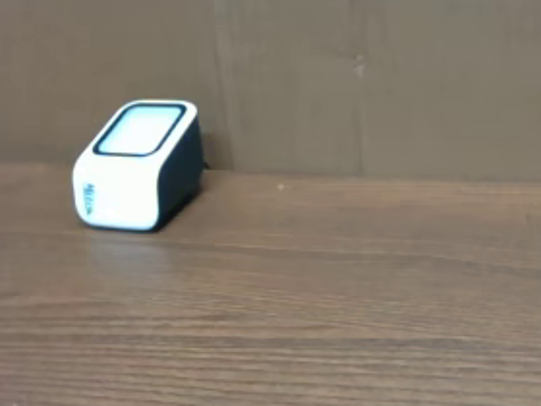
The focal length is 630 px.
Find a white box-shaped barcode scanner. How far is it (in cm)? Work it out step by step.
Position in the image: (138, 169)
Edges: (76, 166), (203, 166)
Size in the image = 203 - 76 = 127 px
Real size ≈ 11.9 cm
Depth = focal length * real size / size in the image = 630 * 11.9 / 127 = 59.0 cm
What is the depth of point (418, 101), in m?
0.609
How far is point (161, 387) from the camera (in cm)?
38.1
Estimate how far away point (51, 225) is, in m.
0.601
